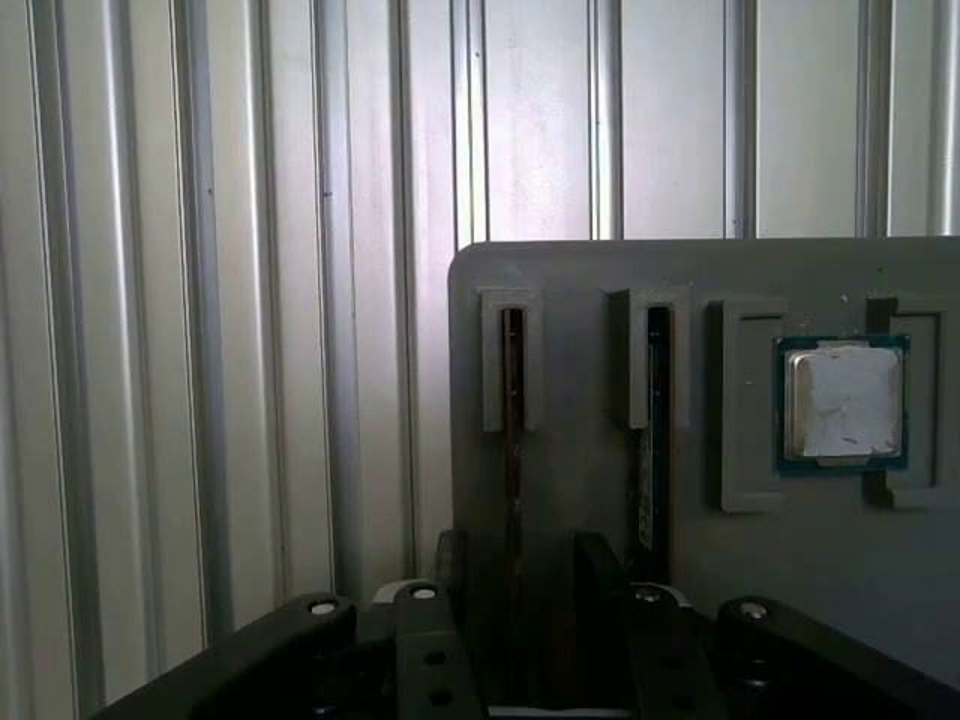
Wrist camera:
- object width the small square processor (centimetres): 3.4
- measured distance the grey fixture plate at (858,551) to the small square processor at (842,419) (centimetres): 4.4
